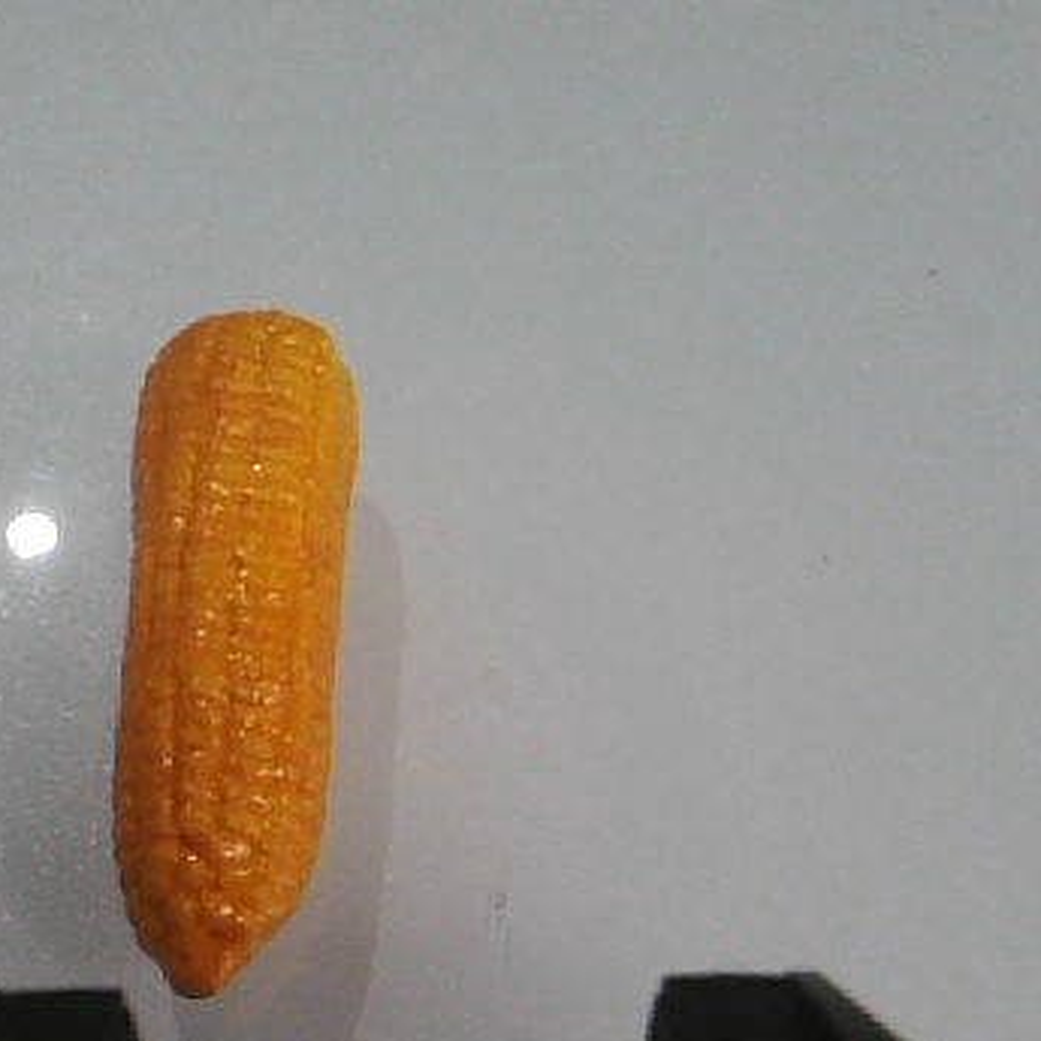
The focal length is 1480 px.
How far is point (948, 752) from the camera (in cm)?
30.0
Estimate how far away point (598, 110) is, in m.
0.374
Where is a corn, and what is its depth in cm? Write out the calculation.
Pixel: (242, 451)
Opposite edges: (211, 989), (256, 312)
Span in the image = √((256 − 211)² + (989 − 312)²) = 678 px
True span ≈ 13.1 cm
Distance = focal length × true span / span in the image = 1480 × 13.1 / 678 = 28.6 cm
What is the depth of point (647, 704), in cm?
30.5
